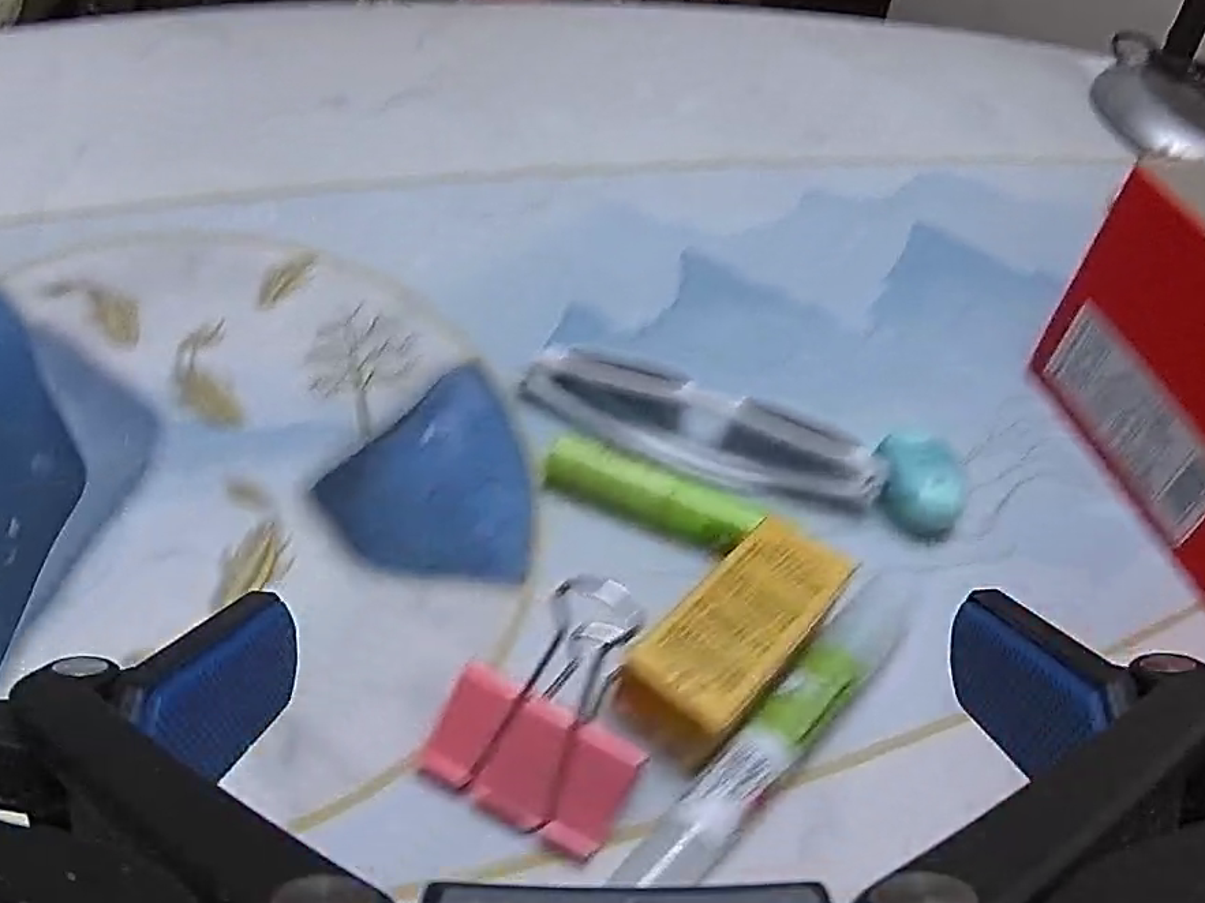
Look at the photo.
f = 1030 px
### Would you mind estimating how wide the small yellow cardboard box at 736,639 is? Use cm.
3.3 cm.

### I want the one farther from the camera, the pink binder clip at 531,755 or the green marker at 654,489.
The green marker.

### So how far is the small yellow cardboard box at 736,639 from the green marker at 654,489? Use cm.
6.7 cm.

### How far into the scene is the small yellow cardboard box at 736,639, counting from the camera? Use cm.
26.1 cm.

